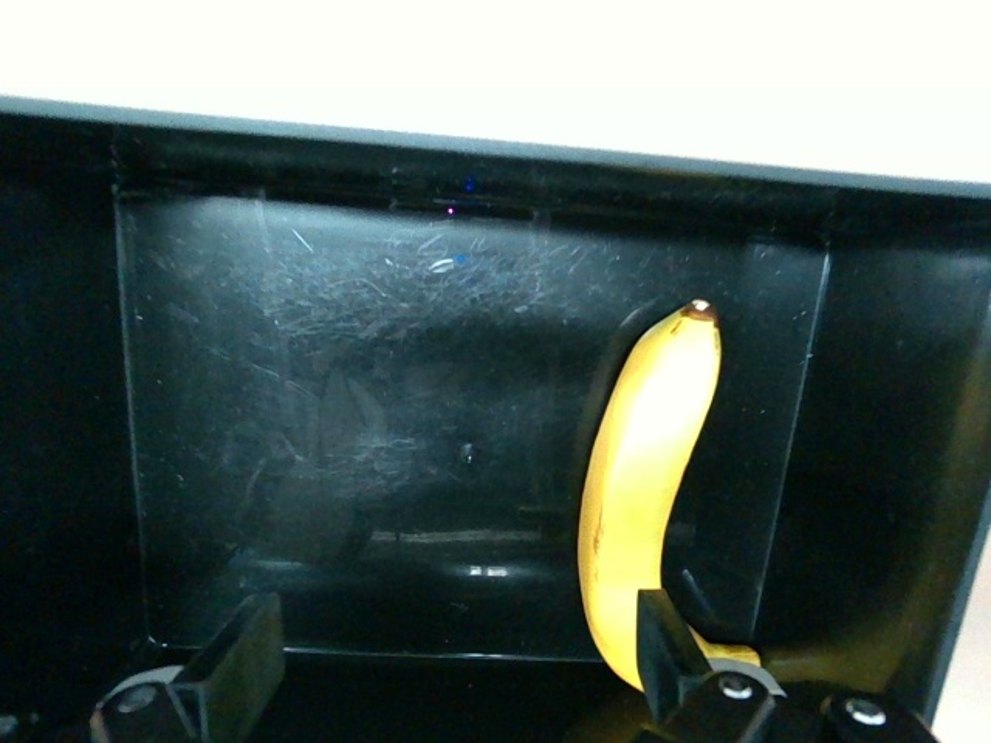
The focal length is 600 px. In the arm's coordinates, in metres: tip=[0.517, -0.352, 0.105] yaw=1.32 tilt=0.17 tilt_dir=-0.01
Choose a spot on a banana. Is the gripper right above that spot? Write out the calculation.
Banana: at (648, 465)
Going straight down, the gripper lands at: (467, 450)
Gap right in the picture ~ 0.073 m
Gap up in the picture ~ 0.005 m, after correcting for the viewing angle (in raw pixels, the point is below the landing spot)
Picture right, in the arm's axes = (cos(yaw), sin(yaw)) = (cos(1.32), sin(1.32)) = (0.248, 0.969)
Picture up, in the arm's axes = (-sin(yaw), cos(yaw)) = (-0.969, 0.248)
Move = gap right * picture right + gap up * picture up = 0.073 * (0.248, 0.969) + 0.005 * (-0.969, 0.248) = (0.013, 0.072) m
New position = tip + move = (0.517, -0.352) + (0.013, 0.072) = (0.530, -0.280) m
Length of the move = sqrt(0.013**2 + 0.072**2) = 0.073 m
Lined up (within 0.02 m)? 0.073 >= 0.02, so no
